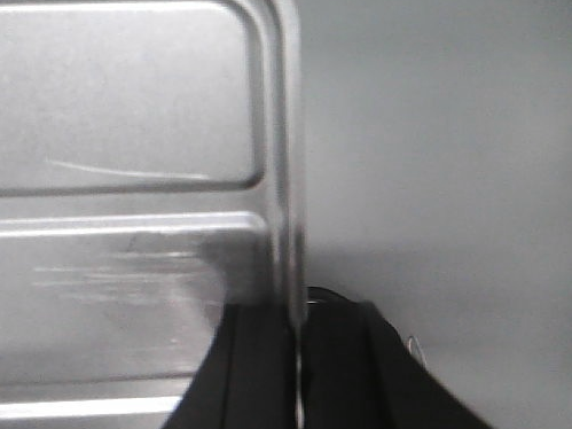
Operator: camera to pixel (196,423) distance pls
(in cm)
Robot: It's 7.5 cm away.
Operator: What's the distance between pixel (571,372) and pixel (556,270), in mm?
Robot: Straight line: 196 mm.
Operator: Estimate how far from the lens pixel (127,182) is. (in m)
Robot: I'd say 0.109 m.
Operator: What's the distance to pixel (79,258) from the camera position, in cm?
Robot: That's 11.6 cm.
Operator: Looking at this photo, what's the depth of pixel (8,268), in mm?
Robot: About 117 mm.
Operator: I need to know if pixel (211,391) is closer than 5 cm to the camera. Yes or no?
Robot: No
